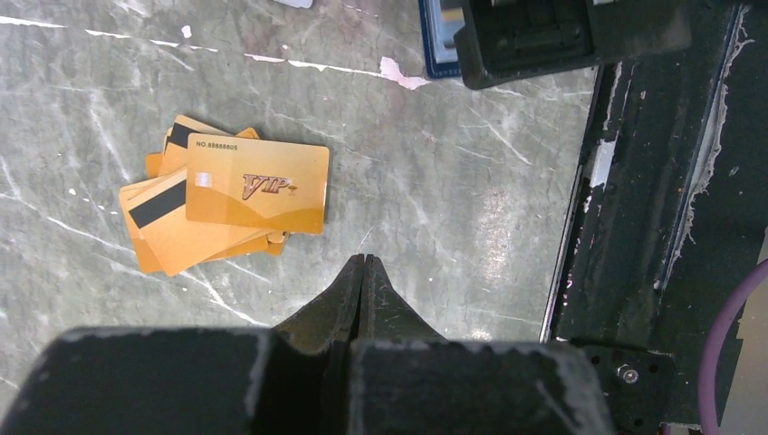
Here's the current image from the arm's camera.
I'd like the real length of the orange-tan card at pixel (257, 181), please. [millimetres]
84 millimetres
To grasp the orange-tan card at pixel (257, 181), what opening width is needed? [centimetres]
5.2 centimetres
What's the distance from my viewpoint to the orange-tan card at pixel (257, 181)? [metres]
0.238 metres
